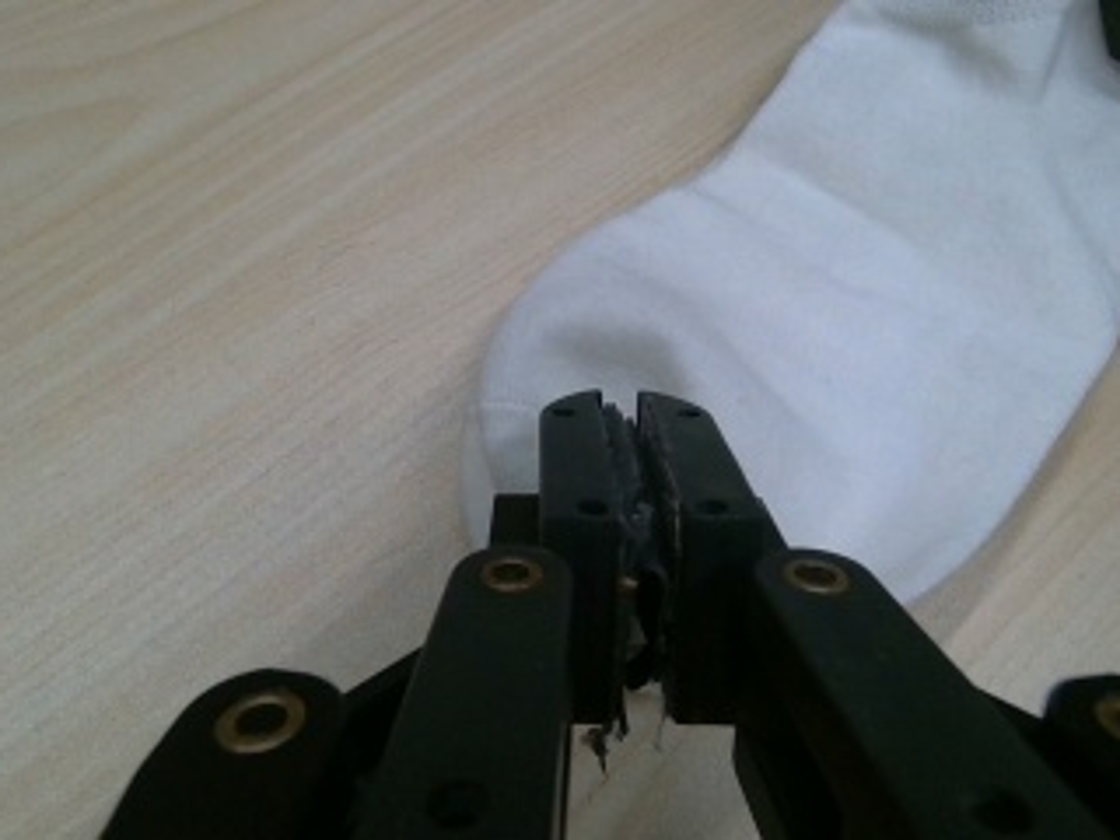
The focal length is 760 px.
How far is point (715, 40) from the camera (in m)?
0.185
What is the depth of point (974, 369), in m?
0.133
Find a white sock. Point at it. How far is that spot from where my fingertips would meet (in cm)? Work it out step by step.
Where the fingertips would meet: at (621, 470), depth ≈ 11.4 cm
White sock: at (873, 288), depth ≈ 14.0 cm
Ahead = object depth - fingertip depth = 14.0 - 11.4 = 2.6 cm
Right of the fingertips ≈ 4.9 cm
Down from the fingertips ≈ -3.2 cm
Total distance = √(ahead² + right² + down²) = √(2.6² + 4.9² + (-3.2)²) = 6.4 cm
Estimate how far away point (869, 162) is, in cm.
15.5
